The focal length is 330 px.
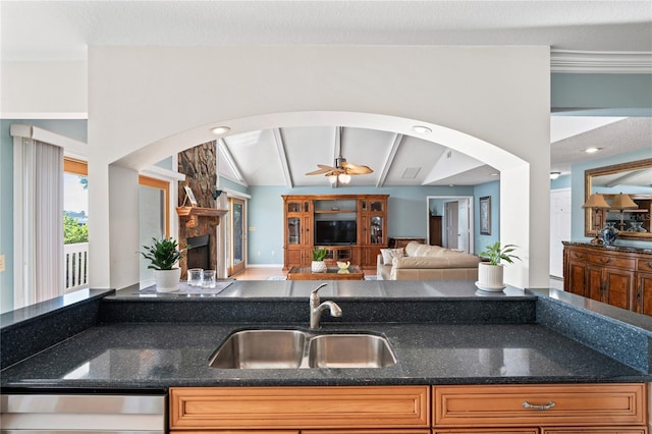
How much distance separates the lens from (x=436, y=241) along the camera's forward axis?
404 inches

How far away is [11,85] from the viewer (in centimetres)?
191

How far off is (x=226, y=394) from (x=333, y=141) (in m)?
5.75

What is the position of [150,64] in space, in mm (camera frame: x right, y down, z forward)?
(-970, -841, 1809)

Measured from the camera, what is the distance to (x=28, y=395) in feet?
3.73

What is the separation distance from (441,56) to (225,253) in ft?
18.7

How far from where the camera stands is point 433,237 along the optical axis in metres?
10.2

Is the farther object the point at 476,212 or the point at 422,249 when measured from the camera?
the point at 476,212

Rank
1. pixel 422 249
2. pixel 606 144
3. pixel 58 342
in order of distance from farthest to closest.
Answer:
pixel 422 249, pixel 606 144, pixel 58 342

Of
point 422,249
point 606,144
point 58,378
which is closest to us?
point 58,378

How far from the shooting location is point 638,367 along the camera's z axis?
1213mm

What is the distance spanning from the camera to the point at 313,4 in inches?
57.7

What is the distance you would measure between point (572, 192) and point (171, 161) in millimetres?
5678

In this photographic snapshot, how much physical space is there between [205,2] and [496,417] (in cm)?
204

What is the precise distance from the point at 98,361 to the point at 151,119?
1.22 meters

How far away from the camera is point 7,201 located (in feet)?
8.00

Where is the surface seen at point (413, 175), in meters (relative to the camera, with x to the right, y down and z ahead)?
(2.15, -1.02, 8.09)

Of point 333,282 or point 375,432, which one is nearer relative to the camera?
point 375,432

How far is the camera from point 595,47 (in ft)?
5.92

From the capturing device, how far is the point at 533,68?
5.97 feet

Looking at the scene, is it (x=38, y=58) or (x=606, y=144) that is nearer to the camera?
(x=38, y=58)

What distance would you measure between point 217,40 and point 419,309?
1.79 metres

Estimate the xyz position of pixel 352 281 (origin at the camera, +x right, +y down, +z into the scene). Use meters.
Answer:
(0.18, 0.43, 2.19)
